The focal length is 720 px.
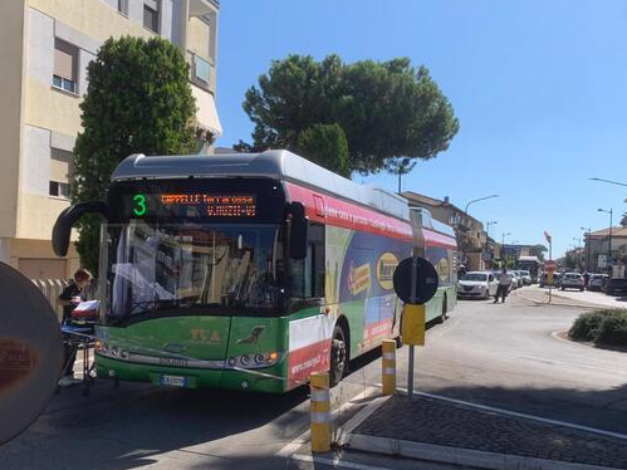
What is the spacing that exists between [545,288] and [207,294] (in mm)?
67483

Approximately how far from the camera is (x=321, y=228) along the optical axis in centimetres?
937

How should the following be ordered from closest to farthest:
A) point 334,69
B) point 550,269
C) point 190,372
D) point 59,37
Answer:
point 190,372 → point 59,37 → point 334,69 → point 550,269

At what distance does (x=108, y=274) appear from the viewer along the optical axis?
27.3 ft

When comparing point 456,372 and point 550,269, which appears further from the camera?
point 550,269

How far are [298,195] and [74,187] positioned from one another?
891 cm

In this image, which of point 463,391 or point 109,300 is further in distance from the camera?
point 463,391

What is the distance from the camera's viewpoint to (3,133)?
1813 centimetres

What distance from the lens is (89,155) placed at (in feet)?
51.3

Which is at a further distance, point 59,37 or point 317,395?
point 59,37

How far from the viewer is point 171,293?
8162 millimetres

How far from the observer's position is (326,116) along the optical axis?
37090 millimetres

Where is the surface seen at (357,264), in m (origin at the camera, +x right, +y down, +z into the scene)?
(0.69, 0.47, 11.26)

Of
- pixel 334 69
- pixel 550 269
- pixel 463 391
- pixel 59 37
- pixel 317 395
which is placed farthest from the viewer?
pixel 550 269

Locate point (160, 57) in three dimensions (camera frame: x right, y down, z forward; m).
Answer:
(-3.39, -3.93, 15.90)

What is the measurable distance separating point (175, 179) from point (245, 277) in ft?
4.76

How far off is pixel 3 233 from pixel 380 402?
12.7 meters

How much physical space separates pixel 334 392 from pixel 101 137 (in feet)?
28.0

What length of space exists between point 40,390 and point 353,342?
929 centimetres

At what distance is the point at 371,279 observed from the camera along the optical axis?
12160 millimetres

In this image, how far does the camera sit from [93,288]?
49.4 feet

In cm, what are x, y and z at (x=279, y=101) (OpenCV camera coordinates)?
(-183, -715, 3865)

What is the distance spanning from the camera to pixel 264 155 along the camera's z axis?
28.0 ft
